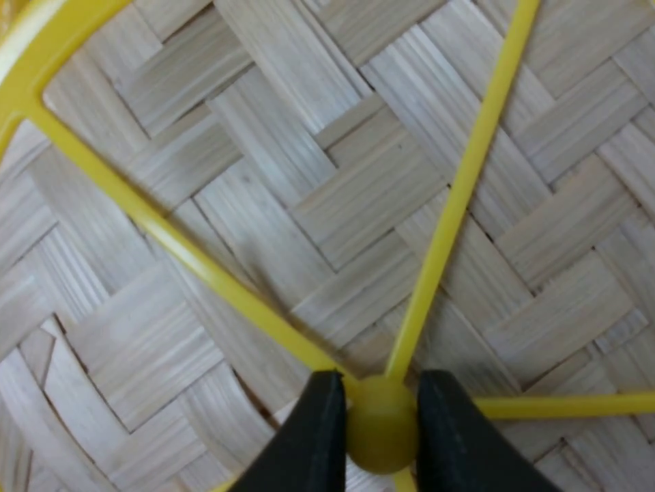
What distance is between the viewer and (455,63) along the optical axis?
13.2 centimetres

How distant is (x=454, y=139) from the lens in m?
0.133

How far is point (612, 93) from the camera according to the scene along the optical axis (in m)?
0.131

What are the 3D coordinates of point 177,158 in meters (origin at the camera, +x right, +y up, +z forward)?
(-0.033, 0.019, 0.140)

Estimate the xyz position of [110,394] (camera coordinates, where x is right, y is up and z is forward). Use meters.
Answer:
(-0.048, -0.033, 0.141)

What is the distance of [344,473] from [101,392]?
6.5 centimetres

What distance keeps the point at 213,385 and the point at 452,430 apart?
0.065 meters

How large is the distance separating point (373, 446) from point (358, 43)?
0.273ft

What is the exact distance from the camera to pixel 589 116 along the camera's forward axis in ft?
0.430

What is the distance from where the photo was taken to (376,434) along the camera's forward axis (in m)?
0.105

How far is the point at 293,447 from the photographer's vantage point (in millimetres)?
87

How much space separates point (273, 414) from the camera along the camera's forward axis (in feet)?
0.436

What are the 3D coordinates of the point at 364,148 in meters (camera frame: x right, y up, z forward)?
(0.008, 0.022, 0.137)

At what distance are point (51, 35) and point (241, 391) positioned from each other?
88mm

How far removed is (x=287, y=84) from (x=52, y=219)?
6.1cm

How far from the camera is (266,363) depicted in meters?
0.135

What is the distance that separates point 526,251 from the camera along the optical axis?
0.131m

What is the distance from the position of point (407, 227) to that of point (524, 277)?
27 millimetres
